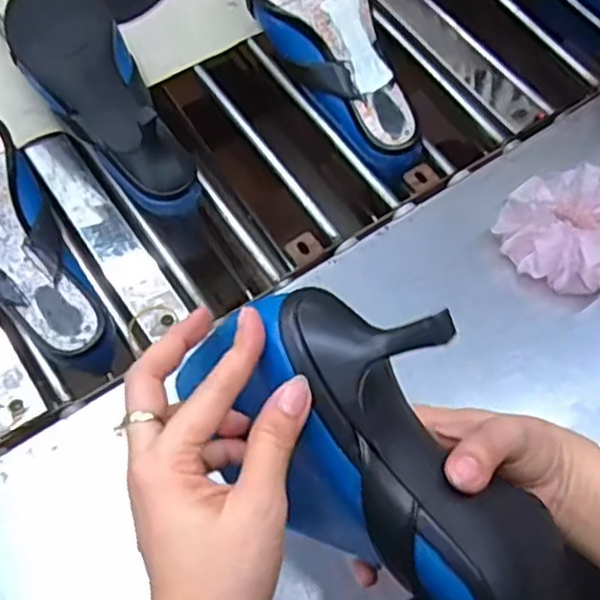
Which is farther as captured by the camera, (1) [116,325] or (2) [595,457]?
(1) [116,325]

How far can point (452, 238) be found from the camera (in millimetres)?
597

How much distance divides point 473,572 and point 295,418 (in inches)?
3.98

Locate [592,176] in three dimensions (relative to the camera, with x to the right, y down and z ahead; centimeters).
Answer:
(23.6, -10.0, 58.0)

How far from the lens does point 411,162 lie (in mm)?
672

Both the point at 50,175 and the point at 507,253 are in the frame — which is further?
the point at 50,175

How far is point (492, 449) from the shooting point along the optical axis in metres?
0.336

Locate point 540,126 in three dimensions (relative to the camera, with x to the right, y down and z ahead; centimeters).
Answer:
(23.0, -16.6, 69.0)

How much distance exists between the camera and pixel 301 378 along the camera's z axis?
1.045 feet

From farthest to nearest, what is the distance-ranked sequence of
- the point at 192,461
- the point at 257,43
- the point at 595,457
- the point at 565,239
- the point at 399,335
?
the point at 257,43
the point at 565,239
the point at 595,457
the point at 399,335
the point at 192,461

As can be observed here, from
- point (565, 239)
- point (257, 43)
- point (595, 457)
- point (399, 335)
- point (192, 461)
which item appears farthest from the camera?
point (257, 43)

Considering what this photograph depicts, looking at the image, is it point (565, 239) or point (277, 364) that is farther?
point (565, 239)

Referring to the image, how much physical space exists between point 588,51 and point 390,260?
0.440 meters

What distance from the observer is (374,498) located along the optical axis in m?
0.319

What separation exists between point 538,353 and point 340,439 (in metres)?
0.290

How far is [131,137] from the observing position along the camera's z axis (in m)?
0.631

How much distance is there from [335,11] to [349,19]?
15mm

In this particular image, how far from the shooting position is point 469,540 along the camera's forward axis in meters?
0.308

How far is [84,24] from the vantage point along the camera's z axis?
642 mm

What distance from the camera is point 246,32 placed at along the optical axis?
2.429 ft

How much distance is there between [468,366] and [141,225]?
0.306 metres

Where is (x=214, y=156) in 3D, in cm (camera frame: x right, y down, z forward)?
(-11.8, -19.8, 100.2)

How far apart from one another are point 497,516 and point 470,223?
33.3cm
